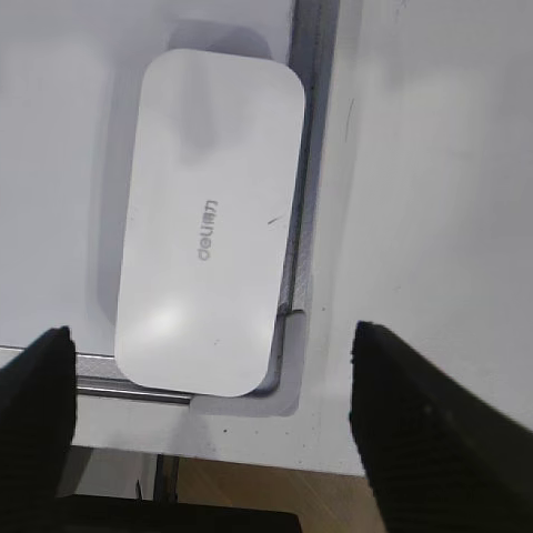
(1) Is the gap between the fingertips and the white eraser @ (209, 234) smaller than 60 mm? True or false?
Solution: false
